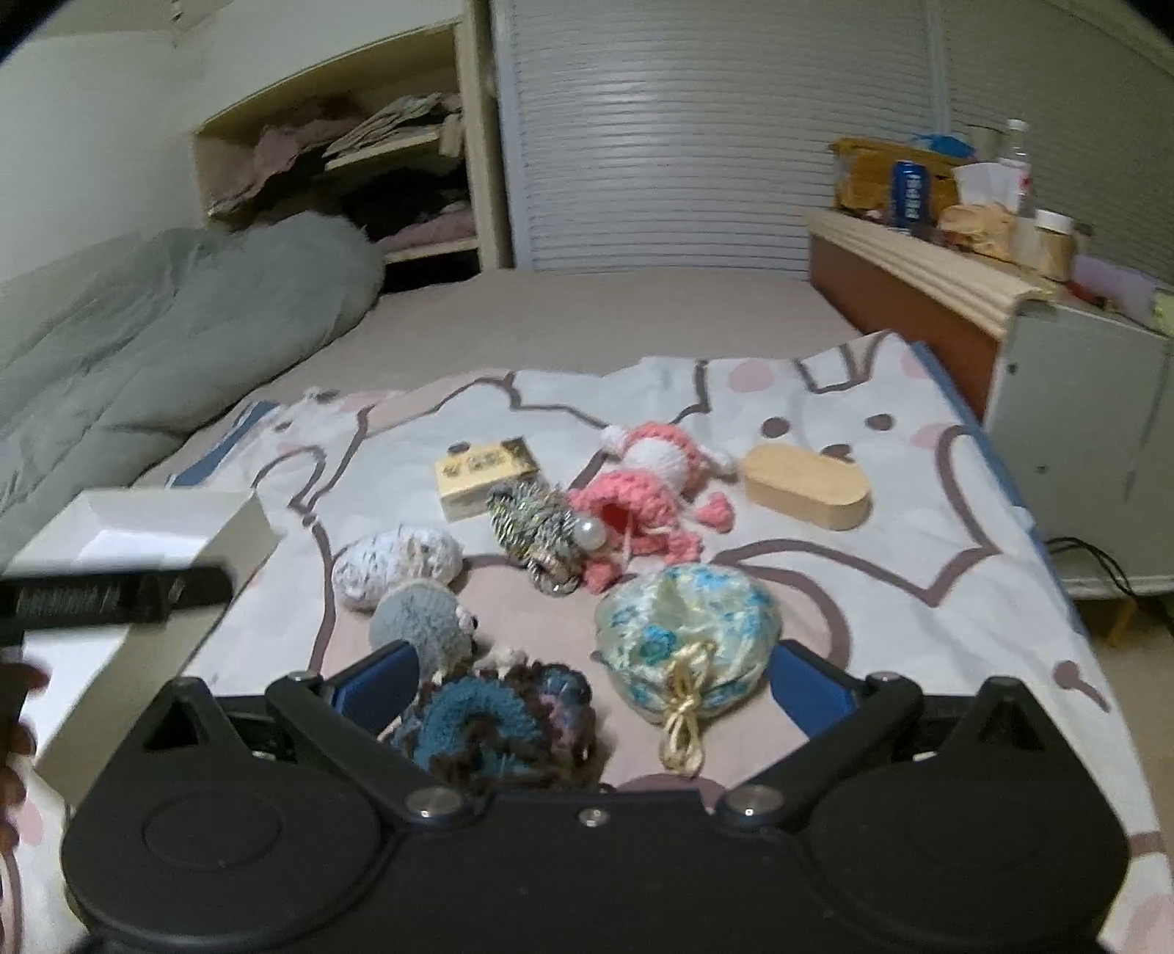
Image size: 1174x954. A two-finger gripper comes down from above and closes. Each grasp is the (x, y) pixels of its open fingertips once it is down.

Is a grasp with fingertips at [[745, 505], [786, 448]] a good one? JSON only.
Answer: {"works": true}

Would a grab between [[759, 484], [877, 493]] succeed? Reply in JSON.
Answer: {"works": false, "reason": "finger_hits_object"}

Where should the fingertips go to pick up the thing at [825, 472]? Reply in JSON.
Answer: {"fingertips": [[796, 527], [834, 456]]}

